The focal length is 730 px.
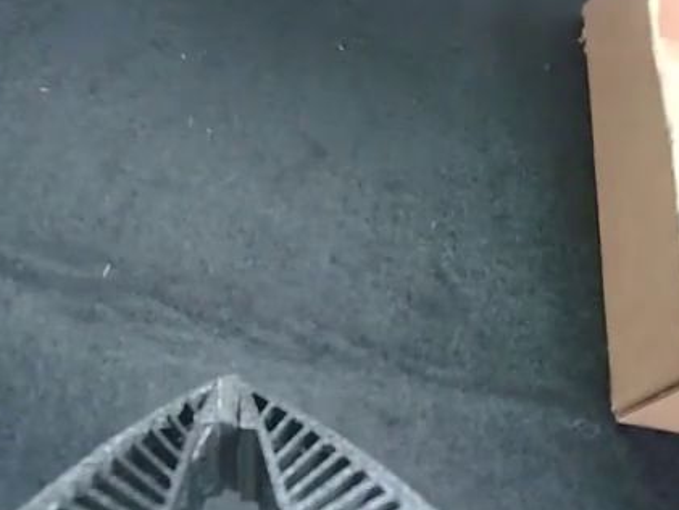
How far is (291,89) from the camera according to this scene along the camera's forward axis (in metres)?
0.315

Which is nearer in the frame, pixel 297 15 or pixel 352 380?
pixel 352 380

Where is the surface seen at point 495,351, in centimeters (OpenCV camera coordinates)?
(5.6, 3.5, 26.4)

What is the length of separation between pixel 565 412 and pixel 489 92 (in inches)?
5.93

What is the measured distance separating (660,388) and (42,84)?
252 mm

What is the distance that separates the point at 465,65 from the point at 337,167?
8.8 centimetres

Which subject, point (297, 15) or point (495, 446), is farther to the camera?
point (297, 15)

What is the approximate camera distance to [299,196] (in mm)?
287

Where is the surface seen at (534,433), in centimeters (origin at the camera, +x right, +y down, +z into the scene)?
(6.6, 6.1, 24.9)

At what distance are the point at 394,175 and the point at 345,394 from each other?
0.330 ft

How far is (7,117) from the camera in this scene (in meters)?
0.280

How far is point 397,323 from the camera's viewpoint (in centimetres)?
26.3

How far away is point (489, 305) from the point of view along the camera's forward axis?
0.900 ft

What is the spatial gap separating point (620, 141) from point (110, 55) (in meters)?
0.208

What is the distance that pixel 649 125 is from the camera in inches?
10.52

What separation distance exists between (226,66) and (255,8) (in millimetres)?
39

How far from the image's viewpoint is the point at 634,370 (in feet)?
0.808

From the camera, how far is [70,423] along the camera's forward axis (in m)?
0.221

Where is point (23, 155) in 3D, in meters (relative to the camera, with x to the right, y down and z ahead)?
(-0.119, -0.037, 0.273)

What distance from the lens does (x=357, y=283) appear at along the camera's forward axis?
27.0cm
